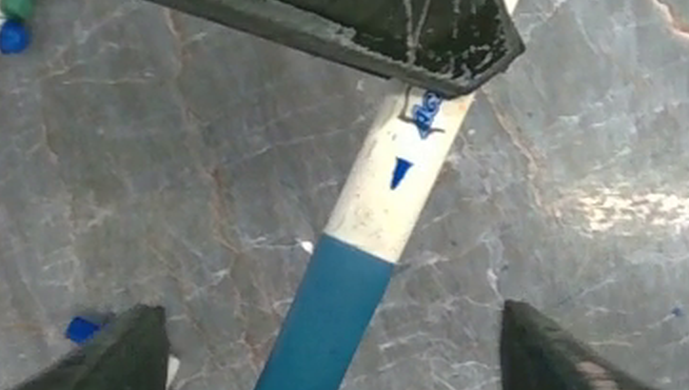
how far apart point x=88, y=282 and point x=549, y=96
(in meters)
Answer: 0.175 m.
In this picture, how far from the camera is point x=44, y=69? (in meters)
Answer: 0.286 m.
Could you estimate how far point x=455, y=269 is from the camera? (in meters)
Answer: 0.284 m.
quick check: point x=111, y=333 or point x=88, y=282 closer to cam?
Answer: Point x=111, y=333.
Based on this photo, what's the distance between point x=455, y=269 and point x=111, y=333? (in meters)
Answer: 0.174 m.
From this vantage point, how far off is point x=12, y=16? (in meters)
Answer: 0.275 m.
